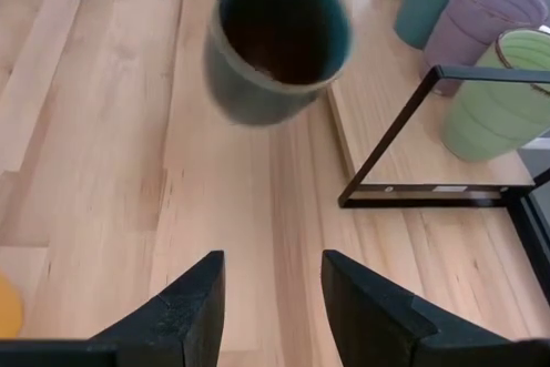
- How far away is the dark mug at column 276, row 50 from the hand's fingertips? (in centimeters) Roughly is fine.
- about 24 cm
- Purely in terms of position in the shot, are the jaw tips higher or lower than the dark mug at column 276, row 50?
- lower
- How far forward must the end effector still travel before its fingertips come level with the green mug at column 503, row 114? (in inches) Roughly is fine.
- about 9 in
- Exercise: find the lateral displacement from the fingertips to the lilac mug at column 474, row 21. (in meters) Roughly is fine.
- right 0.21 m
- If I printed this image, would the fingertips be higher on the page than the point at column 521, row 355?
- yes
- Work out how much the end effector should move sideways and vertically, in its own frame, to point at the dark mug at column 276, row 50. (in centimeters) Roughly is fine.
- right 2 cm; up 7 cm
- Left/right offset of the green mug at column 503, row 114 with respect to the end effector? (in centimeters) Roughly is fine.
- right 21 cm
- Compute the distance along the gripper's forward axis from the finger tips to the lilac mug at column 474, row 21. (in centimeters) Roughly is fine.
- about 28 cm
